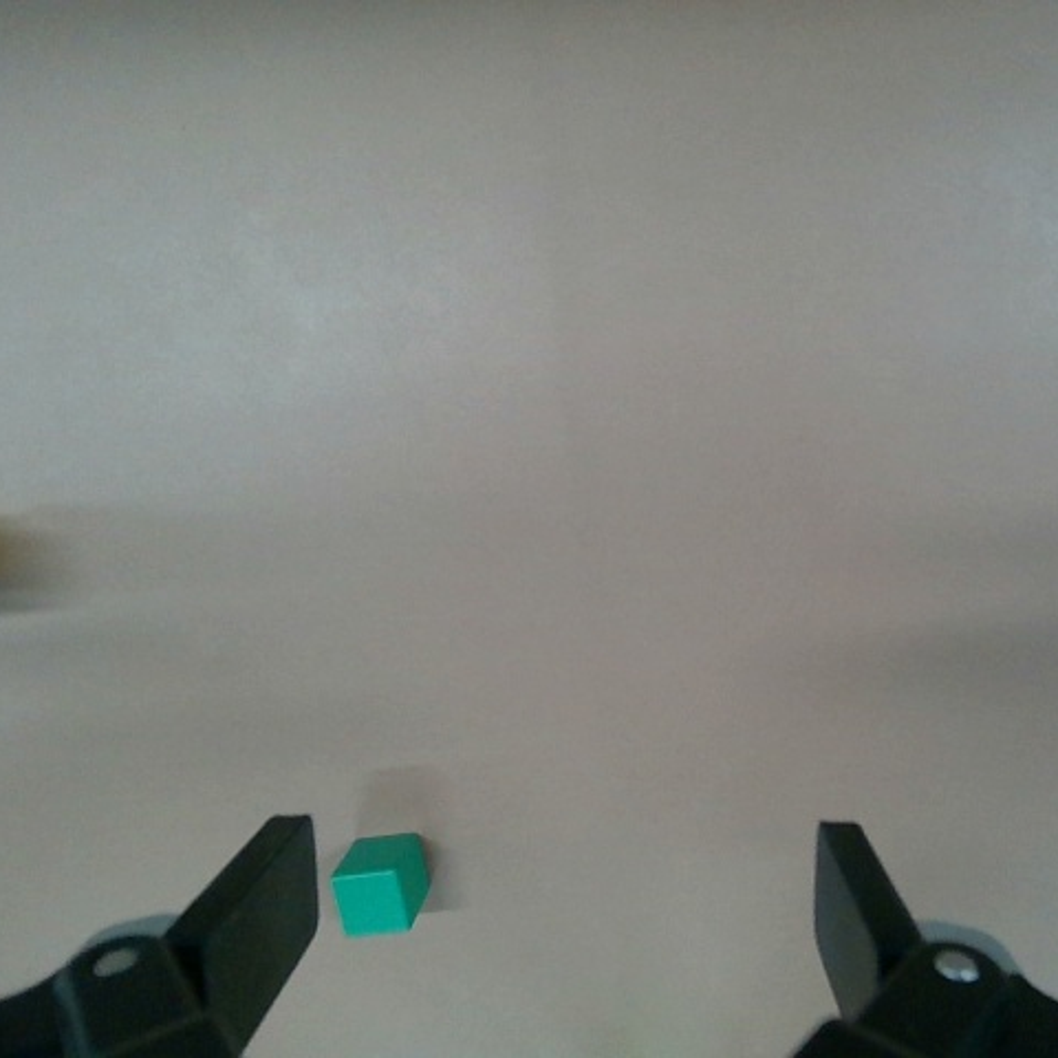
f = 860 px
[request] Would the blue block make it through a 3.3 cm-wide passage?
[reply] no
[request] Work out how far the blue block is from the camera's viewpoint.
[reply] 58.2 cm
